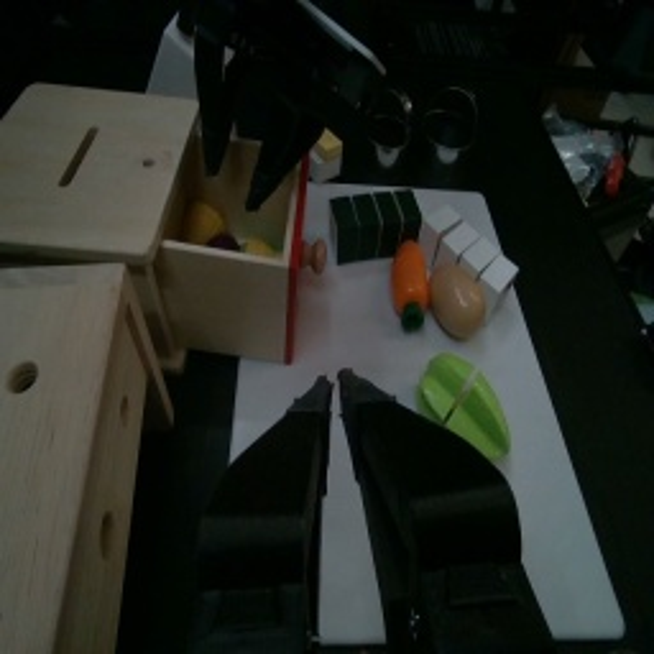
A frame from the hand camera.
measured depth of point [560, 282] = 39 cm.
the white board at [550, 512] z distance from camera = 28 cm.
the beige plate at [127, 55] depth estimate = Not visible.
